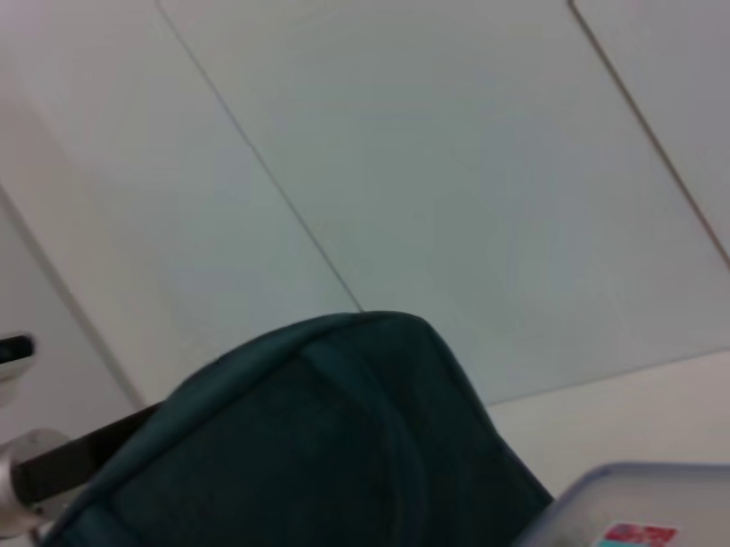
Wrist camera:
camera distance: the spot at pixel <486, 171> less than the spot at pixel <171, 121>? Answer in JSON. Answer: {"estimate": true}
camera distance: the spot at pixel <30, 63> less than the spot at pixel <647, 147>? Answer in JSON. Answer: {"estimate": false}
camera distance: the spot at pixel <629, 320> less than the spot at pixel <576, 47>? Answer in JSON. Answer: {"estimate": false}
